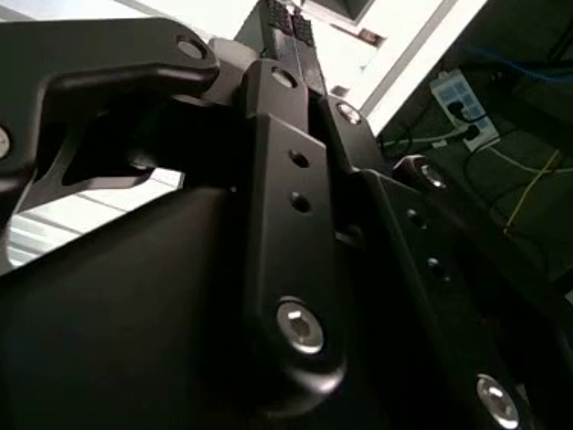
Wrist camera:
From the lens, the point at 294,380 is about 7 centimeters away.
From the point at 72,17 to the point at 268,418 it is 32 centimeters.
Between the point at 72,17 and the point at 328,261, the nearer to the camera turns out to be the point at 328,261.
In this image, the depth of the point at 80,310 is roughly 7 centimeters.
